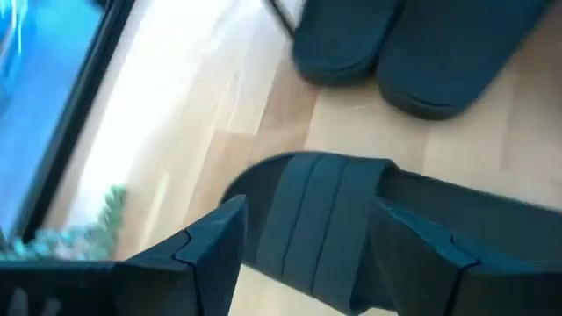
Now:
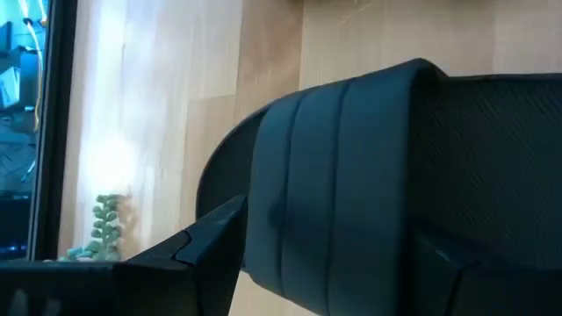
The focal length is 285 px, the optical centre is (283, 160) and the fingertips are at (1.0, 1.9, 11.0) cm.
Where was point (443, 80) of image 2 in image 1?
[397, 170]
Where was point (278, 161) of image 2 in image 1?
[294, 196]
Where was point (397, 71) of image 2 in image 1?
[375, 163]
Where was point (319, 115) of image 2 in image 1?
[326, 174]
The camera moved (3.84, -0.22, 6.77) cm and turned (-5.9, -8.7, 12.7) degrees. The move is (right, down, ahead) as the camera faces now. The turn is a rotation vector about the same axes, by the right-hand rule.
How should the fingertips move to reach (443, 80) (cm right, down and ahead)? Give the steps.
Match in image 1: (397, 170)
Lens distortion: small
With the camera's turn undone = (397, 170) rotated by (5.9, 8.7, -12.7) degrees = (447, 108)
Disparity in y = 108 - 80 = 28 px
Pixels from centre = 108 - 160 = -52 px
Depth = (focal length · move down - pixels from centre · move ahead) / disparity = (285 · (-0.22) - (-52) · 6.77) / 28 = (-62.7 - (-352.04)) / 28 = 289.34 / 28 = 10.3 cm
Right of the camera = (x - centre x) · depth / focal length = (443 - 283) · 10.3 / 285 = 5.8 cm
Down from the camera = (y - centre y) · depth / focal length = (80 - 160) · 10.3 / 285 = -2.9 cm
From the fingertips = (right, down, depth) - fingertips = (5.8, -2.9, 10.3) - (1.0, 1.9, 11.0) = (4.8, -4.8, -0.7) cm
Would closing now pinch that exact spot? no
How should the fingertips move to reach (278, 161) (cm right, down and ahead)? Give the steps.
Match in image 1: (294, 196)
Lens distortion: small
With the camera's turn undone = (294, 196) rotated by (5.9, 8.7, -12.7) degrees = (342, 159)
Disparity in x = 342 - 278 = 64 px
Pixels from centre = 342 - 283 = 59 px
Depth = (focal length · move right - pixels from centre · move ahead) / disparity = (285 · 3.84 - 59 · 6.77) / 64 = (1094.4 - 399.43) / 64 = 694.97 / 64 = 10.9 cm
Right of the camera = (x - centre x) · depth / focal length = (278 - 283) · 10.9 / 285 = -0.2 cm
Down from the camera = (y - centre y) · depth / focal length = (161 - 160) · 10.9 / 285 = 0.0 cm
From the fingertips = (right, down, depth) - fingertips = (-0.2, 0.0, 10.9) - (1.0, 1.9, 11.0) = (-1.2, -1.9, -0.1) cm
Would closing now pinch that exact spot? no
